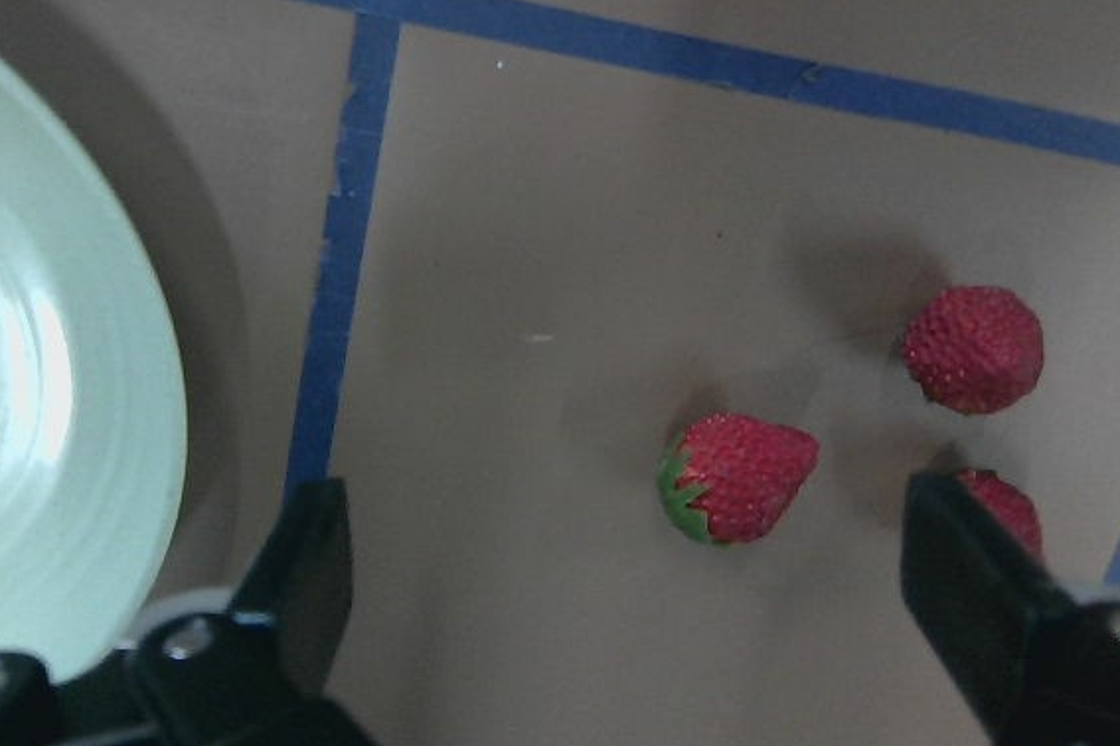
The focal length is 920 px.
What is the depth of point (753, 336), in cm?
23.8
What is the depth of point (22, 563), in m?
0.221
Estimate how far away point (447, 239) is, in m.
0.220
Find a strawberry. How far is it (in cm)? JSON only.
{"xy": [731, 470], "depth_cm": 22.1}
